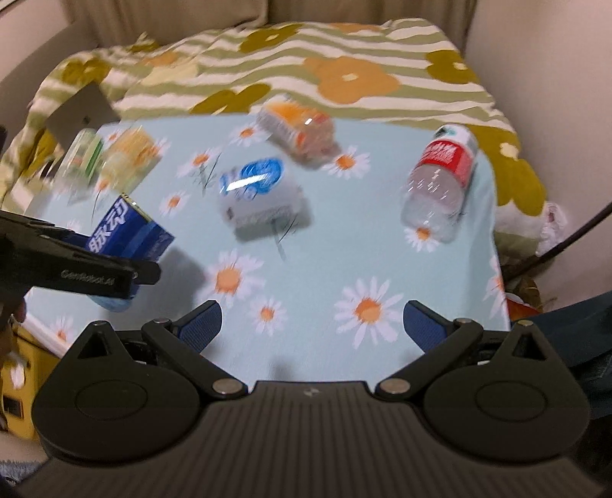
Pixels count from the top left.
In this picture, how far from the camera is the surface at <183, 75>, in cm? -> 85.3
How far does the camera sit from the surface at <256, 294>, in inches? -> 10.2
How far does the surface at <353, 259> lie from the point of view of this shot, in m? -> 0.272
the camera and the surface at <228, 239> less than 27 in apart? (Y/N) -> Y.
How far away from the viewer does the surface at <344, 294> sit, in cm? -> 25.5
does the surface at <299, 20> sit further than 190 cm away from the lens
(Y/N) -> N.
